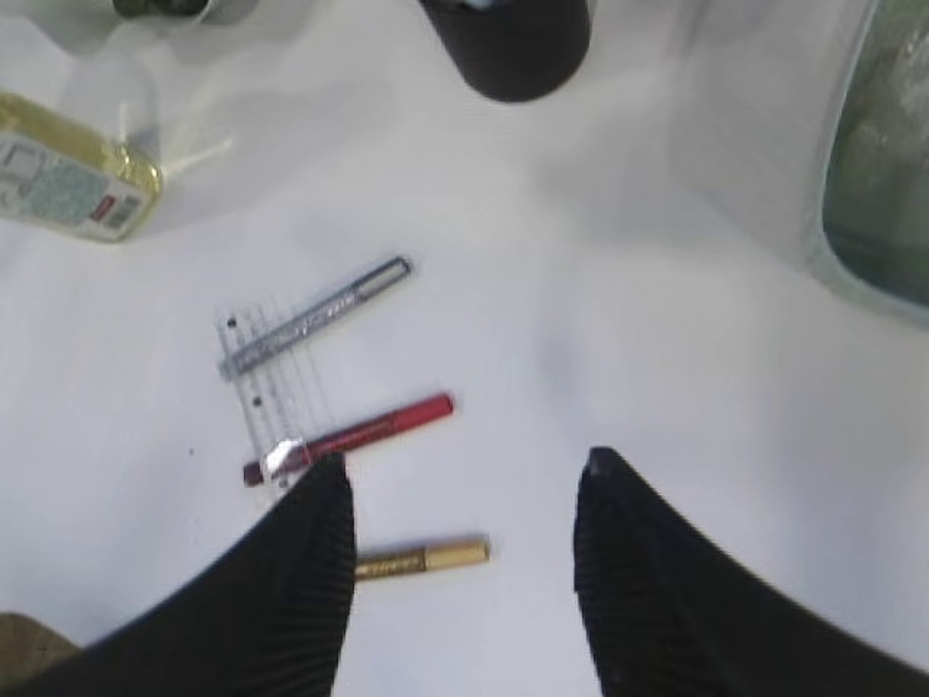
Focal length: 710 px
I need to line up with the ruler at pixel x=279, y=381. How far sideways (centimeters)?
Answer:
About 10.2 centimeters to the left, I think.
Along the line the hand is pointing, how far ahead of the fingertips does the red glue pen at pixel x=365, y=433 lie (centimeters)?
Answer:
Estimated 23.3 centimeters.
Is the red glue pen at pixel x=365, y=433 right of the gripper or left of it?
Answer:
It's left for the red glue pen at pixel x=365, y=433.
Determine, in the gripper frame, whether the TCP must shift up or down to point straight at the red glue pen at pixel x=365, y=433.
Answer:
In gripper coordinates, the vertical direction toward the red glue pen at pixel x=365, y=433 is down.
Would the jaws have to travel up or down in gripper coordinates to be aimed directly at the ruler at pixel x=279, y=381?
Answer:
For pointing at the ruler at pixel x=279, y=381, the required vertical shift in the gripper's own frame is down.
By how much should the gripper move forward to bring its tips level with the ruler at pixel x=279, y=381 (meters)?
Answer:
About 0.269 meters along the axis.
